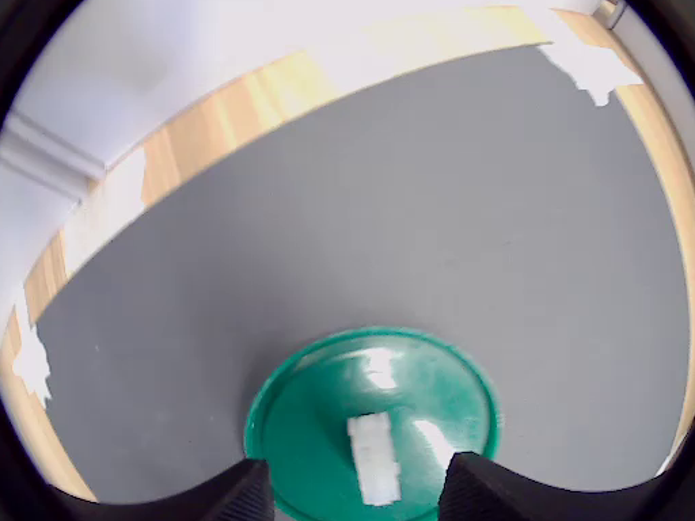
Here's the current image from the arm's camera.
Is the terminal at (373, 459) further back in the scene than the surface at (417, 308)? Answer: No.
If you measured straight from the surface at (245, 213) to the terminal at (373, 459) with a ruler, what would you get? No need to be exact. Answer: Roughly 9 centimetres.
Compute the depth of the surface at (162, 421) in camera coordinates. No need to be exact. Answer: Roughly 12 centimetres.
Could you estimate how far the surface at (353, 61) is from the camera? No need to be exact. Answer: Roughly 13 centimetres.
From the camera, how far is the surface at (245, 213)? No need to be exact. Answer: Roughly 13 centimetres.
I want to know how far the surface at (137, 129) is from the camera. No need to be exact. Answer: Roughly 12 centimetres.
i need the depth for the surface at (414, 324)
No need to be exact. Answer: Roughly 12 centimetres.
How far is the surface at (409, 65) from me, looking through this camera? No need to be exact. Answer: Roughly 13 centimetres.
